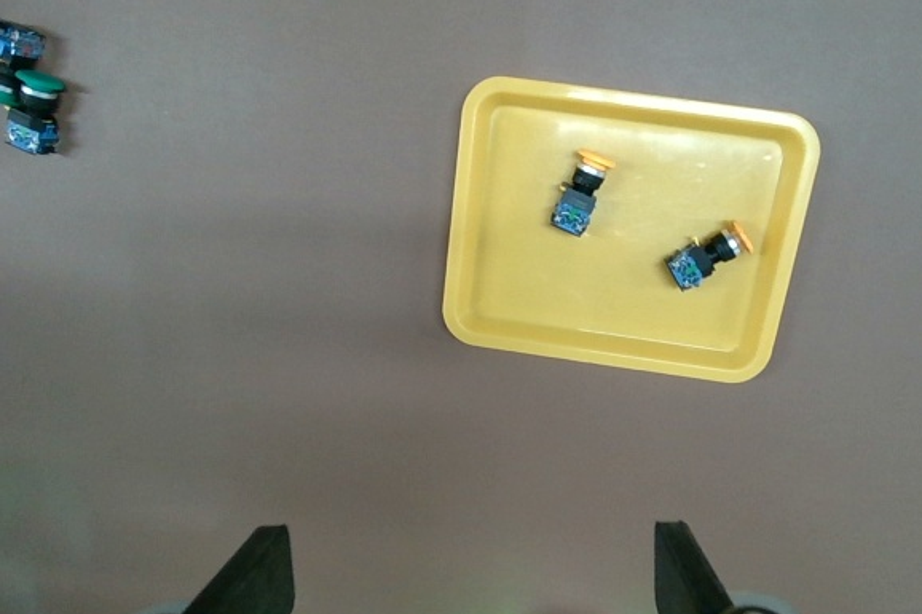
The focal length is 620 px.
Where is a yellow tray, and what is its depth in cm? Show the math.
Pixel: (533, 289)
Edges: (453, 207), (795, 252)
Apparent size = √((795 − 453)² + (252 − 207)²) = 345 px
True size ≈ 33.9 cm
Depth = focal length × true size ÷ apparent size = 620 × 33.9 ÷ 345 = 60.9 cm
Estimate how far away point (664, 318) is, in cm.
64.5
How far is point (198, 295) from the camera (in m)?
0.689
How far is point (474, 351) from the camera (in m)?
0.673
